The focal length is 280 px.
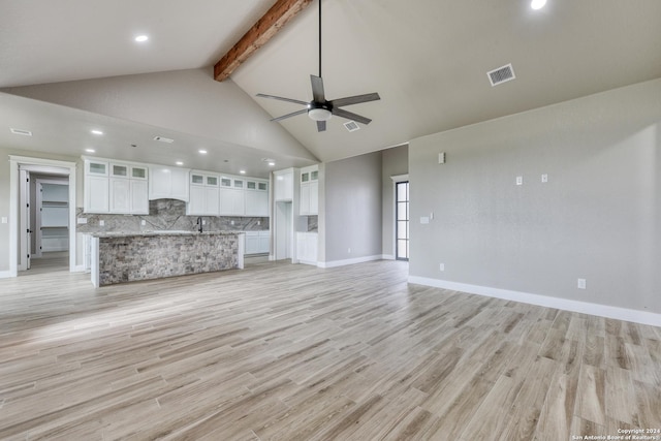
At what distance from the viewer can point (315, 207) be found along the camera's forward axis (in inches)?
288

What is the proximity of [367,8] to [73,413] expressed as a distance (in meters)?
4.48

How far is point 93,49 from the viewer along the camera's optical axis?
3.09m

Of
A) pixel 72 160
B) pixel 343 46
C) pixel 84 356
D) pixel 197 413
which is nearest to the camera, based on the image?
pixel 197 413

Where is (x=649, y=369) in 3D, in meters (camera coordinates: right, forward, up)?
(2.52, 2.18, -1.18)

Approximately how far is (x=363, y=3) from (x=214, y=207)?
683cm

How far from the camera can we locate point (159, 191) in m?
7.33

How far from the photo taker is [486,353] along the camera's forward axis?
96.0 inches

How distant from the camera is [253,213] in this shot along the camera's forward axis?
30.4ft

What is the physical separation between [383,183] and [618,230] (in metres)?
5.78

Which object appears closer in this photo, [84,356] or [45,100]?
[84,356]

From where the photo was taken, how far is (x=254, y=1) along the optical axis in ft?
10.8

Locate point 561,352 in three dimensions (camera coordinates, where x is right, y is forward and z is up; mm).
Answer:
(2070, 2467, -1185)

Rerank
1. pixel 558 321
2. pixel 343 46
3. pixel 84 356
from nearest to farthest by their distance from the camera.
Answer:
pixel 84 356 → pixel 558 321 → pixel 343 46

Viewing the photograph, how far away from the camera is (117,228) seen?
698 centimetres

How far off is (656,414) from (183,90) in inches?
246

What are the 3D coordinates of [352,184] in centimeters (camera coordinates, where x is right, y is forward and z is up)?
(63, 779, 102)

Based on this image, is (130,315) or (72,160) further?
(72,160)

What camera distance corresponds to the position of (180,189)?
766 centimetres

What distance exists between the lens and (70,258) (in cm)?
624

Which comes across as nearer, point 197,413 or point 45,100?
point 197,413

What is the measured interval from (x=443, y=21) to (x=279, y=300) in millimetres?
4082

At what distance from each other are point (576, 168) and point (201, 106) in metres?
5.74
